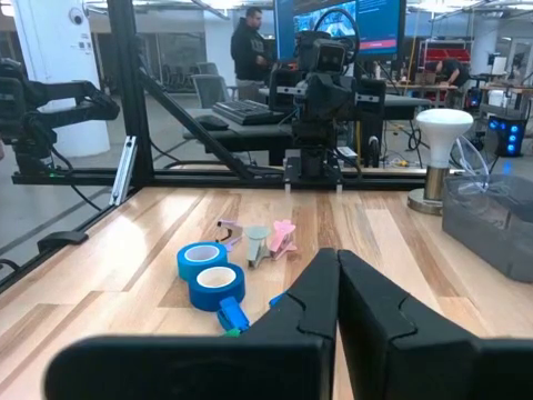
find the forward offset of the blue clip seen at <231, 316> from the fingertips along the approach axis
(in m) 0.192 metres.
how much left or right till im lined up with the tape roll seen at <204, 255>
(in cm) Left 13.7 centimetres.
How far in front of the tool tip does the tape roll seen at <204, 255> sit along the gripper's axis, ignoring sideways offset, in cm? 31.7 centimetres.
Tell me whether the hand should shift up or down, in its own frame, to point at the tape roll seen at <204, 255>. Down.
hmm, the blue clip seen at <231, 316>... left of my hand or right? Left.
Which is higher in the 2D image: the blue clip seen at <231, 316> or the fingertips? The fingertips.
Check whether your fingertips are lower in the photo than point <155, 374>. No.
